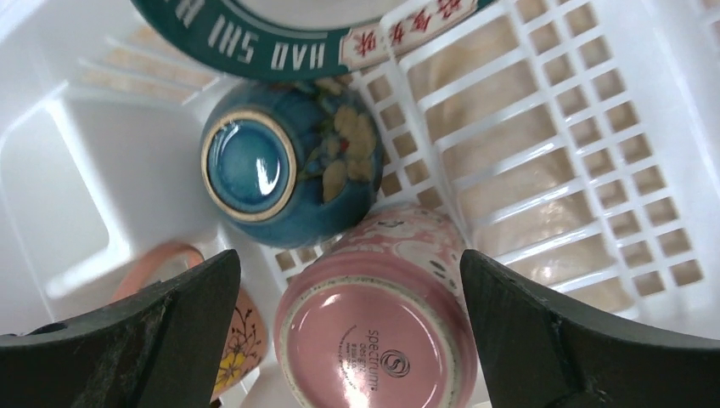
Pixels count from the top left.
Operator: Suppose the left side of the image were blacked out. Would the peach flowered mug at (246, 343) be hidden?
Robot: yes
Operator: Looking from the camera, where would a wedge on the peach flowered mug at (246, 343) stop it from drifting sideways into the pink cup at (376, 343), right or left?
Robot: right
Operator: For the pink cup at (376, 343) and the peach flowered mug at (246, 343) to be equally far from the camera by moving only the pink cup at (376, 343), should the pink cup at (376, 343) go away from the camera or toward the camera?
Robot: away from the camera
